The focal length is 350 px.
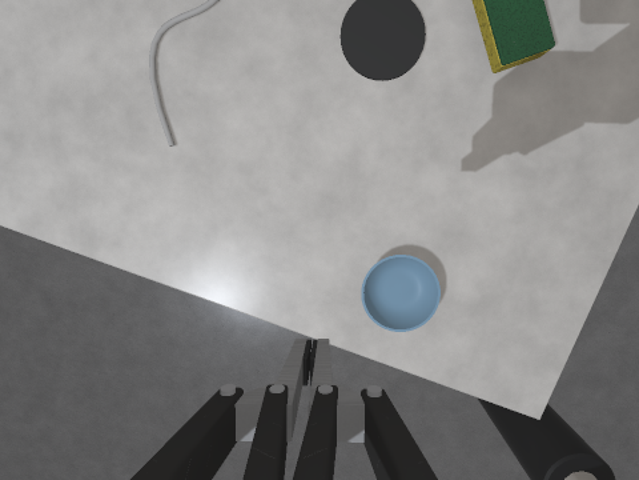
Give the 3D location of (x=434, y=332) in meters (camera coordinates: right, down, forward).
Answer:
(0.144, 0.114, 0.429)

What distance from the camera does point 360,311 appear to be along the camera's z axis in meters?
0.434

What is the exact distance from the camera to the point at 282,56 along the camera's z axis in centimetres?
40.9

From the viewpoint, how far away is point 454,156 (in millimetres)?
405

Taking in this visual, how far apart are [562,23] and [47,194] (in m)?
0.632

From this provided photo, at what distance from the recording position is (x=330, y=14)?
0.400 metres

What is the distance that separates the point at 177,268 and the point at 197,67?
23.8 cm

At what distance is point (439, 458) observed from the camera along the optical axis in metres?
1.107

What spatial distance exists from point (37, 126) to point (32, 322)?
0.996 metres

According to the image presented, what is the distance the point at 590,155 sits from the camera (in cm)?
39.2

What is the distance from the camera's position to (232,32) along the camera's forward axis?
0.411 metres

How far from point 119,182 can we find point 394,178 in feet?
1.082

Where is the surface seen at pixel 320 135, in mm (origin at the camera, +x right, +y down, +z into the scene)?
(2, -122, 415)

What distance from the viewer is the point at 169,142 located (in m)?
0.424
